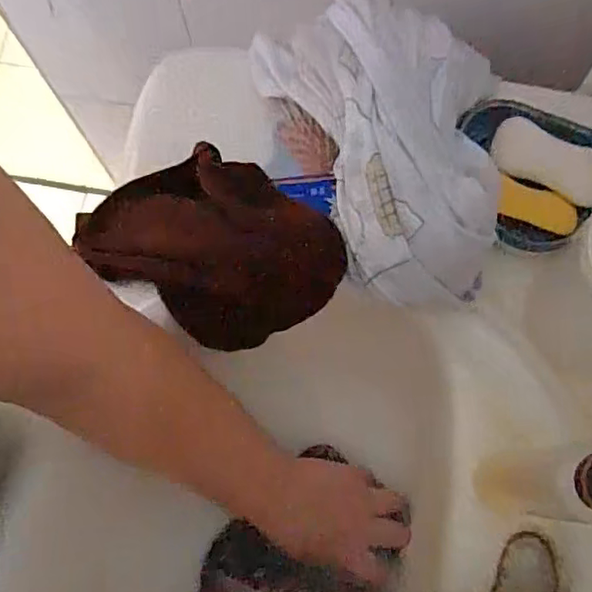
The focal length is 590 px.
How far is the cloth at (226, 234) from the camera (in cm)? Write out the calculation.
Edges: (121, 186), (313, 316)
Actual size ≈ 16.1 cm
Size in pixels = √((313 − 121)² + (316 − 186)²) = 232 px
Depth = focal length × actual size / size in pixels = 590 × 16.1 / 232 = 40.9 cm
